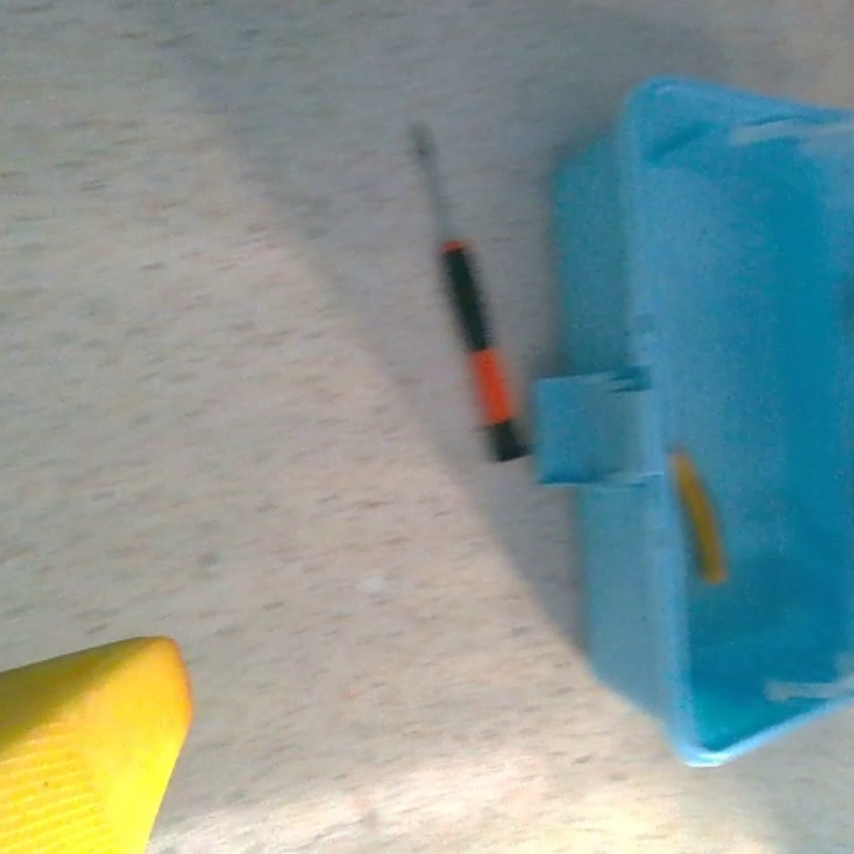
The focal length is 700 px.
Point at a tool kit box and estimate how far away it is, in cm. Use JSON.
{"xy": [764, 418], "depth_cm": 38.0}
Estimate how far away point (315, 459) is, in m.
0.270
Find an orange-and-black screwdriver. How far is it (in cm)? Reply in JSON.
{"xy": [459, 271], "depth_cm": 28.9}
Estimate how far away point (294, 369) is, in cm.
26.6
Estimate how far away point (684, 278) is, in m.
0.353
